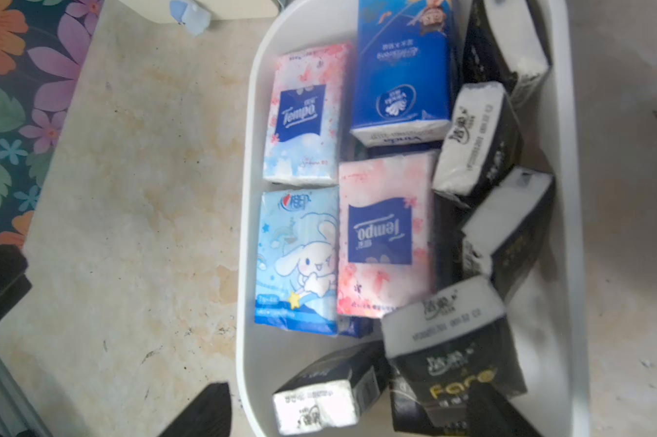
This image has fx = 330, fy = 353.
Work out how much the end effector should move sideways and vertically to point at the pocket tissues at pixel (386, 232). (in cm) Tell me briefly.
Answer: It needs 2.3 cm right and 1.3 cm up.
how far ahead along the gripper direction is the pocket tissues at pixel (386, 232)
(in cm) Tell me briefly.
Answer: About 7.2 cm along the axis.
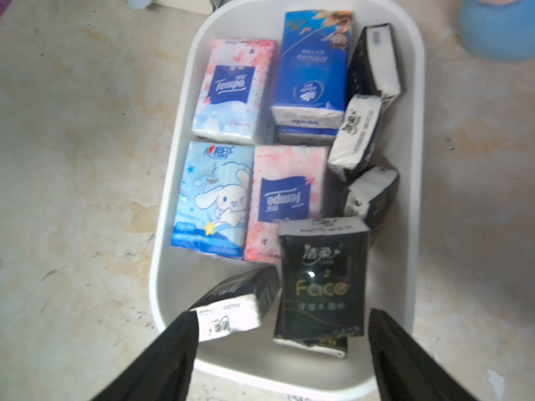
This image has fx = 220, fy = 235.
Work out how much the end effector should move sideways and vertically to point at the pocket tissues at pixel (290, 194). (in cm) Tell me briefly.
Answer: It needs 0.9 cm right and 2.5 cm up.
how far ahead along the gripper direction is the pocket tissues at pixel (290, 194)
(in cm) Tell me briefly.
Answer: About 6.6 cm along the axis.
